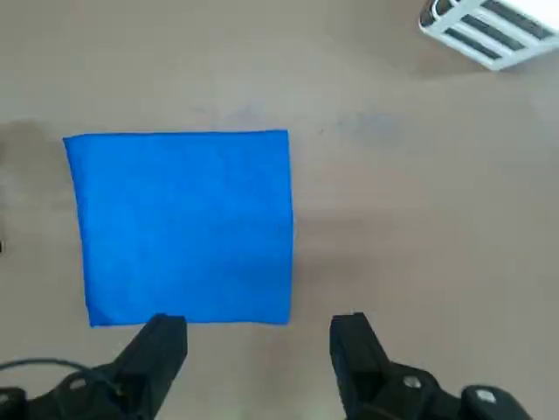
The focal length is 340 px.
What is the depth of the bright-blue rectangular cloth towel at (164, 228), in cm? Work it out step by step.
Physical span ≈ 37.8 cm
Edges: (79, 230), (291, 226)
Span in the image = √((291 − 79)² + (230 − 226)²) = 212 px
Distance = focal length × physical span ÷ span in the image = 340 × 37.8 ÷ 212 = 60.6 cm
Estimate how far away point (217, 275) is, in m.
0.618
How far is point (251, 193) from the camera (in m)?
0.593
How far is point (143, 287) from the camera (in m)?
0.619
